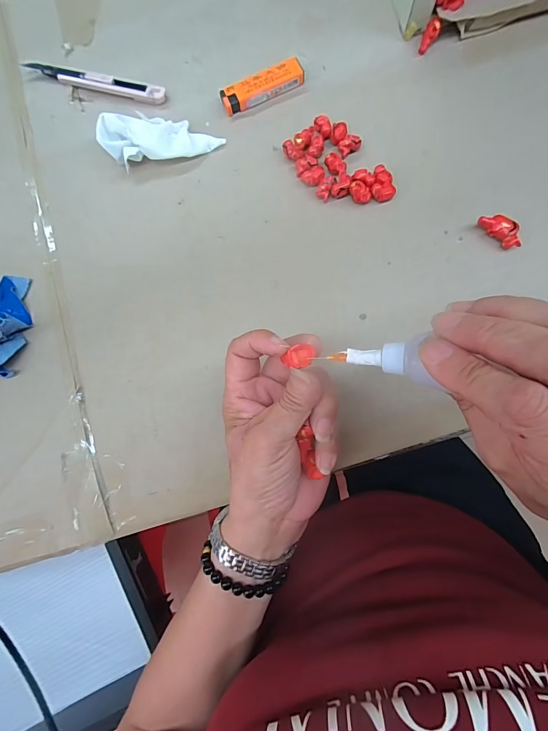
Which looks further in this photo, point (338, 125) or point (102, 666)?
point (102, 666)

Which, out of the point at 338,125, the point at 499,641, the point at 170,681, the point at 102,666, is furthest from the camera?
the point at 102,666

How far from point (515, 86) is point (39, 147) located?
459mm

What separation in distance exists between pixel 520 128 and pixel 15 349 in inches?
19.47

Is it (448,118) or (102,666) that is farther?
(102,666)

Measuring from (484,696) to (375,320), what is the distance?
0.237 meters

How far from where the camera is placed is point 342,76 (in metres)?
0.337

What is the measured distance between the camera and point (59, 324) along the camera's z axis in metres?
0.314

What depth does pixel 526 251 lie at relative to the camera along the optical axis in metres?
0.291

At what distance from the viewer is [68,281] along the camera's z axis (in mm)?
318

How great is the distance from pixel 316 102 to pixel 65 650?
751mm

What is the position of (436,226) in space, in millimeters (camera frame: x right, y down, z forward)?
(142, -122, 301)

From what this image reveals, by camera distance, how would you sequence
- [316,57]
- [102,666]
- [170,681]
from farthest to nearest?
[102,666] > [316,57] > [170,681]

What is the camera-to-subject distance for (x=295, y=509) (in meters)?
0.224

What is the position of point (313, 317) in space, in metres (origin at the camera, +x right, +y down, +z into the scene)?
(0.035, -0.041, 0.299)

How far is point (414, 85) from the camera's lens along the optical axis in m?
0.324

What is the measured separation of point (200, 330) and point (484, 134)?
12.12 inches

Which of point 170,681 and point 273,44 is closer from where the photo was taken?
point 170,681

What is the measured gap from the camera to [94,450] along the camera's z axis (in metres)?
0.297

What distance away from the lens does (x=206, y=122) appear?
33.7cm

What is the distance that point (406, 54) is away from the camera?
33.2cm

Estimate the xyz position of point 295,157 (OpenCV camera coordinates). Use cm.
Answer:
(1.9, -19.0, 31.4)

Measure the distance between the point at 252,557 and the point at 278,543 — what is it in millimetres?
19
